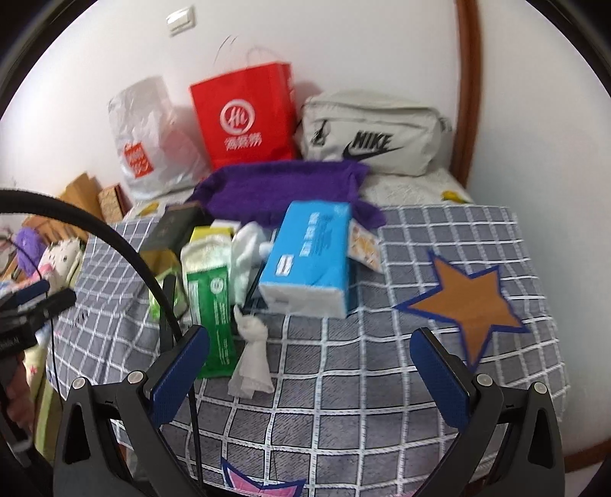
To carry the green packet located at (214, 313) over to the blue tissue pack, should the arm head toward the right side of the frame?
Answer: yes
If someone who confuses left with right were asked to point at the object on the right here, which would they point at, the green packet located at (214, 313) or the blue tissue pack?
Answer: the green packet
Sweeping your gaze up the frame from its lower edge, which would you notice first, the white crumpled tissue or the blue tissue pack?
Answer: the white crumpled tissue
